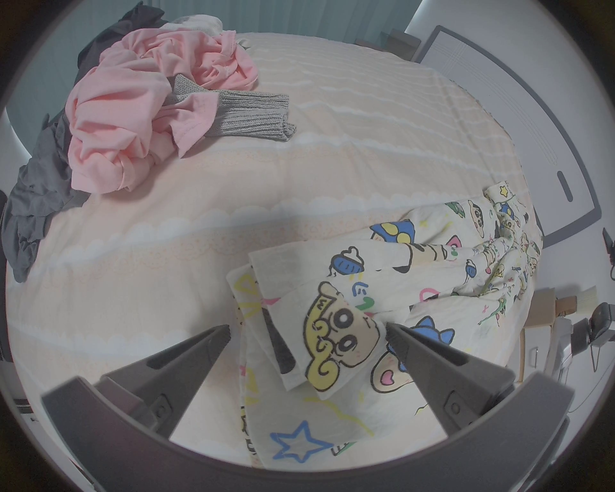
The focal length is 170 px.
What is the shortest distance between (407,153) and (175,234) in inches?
10.40

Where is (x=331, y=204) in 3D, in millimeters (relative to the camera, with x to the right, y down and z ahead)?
(19, -33, 129)

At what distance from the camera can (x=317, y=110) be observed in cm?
17.3

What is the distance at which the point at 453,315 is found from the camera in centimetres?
8.1

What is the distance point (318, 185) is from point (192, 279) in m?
0.117

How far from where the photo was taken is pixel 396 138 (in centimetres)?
18.7

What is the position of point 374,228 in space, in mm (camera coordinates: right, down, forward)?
(47, -12, 110)

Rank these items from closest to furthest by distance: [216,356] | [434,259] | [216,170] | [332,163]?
[216,356]
[434,259]
[216,170]
[332,163]

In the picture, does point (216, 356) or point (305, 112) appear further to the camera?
point (305, 112)

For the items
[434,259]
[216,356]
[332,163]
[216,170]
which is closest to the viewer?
[216,356]

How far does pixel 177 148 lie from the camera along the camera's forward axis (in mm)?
114

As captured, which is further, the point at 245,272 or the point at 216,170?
the point at 216,170

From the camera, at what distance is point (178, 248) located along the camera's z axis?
0.096 metres

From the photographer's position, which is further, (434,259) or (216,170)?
(216,170)

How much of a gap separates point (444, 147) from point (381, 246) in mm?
317

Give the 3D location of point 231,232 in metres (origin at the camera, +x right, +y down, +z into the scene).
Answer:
(-0.052, -0.009, 0.107)

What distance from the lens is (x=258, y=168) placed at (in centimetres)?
12.7

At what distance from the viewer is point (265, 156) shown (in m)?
0.133

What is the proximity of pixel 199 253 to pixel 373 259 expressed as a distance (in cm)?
11.0

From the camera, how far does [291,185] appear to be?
0.127 metres

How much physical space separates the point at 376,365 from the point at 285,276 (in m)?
0.075

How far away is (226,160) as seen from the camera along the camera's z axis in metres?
0.125

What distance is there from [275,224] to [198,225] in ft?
0.181
